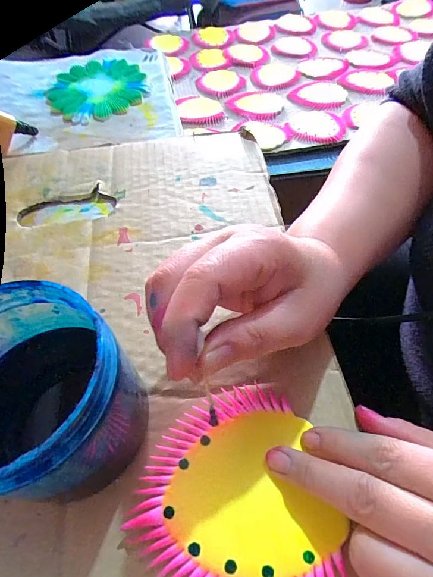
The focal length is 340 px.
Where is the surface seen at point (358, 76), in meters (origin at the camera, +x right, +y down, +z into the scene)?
(0.291, -0.435, 0.701)

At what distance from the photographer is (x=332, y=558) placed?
0.513 feet

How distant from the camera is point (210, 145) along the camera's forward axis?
34.9cm

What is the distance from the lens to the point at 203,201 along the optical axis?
30.2 cm

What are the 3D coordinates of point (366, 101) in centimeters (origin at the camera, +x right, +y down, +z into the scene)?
(28.4, -35.5, 64.8)

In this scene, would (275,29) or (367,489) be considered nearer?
(367,489)

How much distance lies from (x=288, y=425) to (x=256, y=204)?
0.605ft

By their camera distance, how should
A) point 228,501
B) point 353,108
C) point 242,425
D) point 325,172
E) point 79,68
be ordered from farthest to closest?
point 353,108, point 325,172, point 79,68, point 242,425, point 228,501

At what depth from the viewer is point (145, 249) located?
0.273 m

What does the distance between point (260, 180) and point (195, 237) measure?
3.53 inches

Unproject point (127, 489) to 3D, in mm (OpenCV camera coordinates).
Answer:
(-46, 105, 178)

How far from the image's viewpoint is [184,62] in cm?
74.7

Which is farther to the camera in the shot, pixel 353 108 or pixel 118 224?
pixel 353 108

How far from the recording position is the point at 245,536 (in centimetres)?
16.1

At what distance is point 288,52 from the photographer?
0.792 metres

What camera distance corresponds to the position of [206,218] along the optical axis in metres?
0.289

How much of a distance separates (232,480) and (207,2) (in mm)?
1230

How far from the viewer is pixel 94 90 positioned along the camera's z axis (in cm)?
41.2

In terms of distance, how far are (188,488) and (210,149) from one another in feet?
0.972

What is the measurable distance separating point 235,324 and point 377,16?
105.8cm

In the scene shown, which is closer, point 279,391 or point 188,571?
point 188,571

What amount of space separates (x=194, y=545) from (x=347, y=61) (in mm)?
905

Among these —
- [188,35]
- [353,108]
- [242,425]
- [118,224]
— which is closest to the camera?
[242,425]
